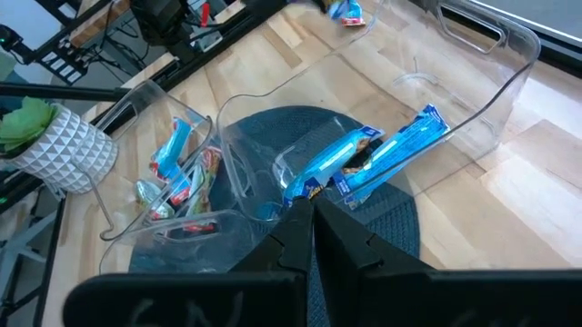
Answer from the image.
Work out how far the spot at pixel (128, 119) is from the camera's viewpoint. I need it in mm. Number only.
653

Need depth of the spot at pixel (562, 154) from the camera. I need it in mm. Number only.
254

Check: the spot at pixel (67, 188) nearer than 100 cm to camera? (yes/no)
yes

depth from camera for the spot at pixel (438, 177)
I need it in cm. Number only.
29.1

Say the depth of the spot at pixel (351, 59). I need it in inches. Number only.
17.3

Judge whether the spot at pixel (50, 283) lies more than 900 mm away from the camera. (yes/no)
no

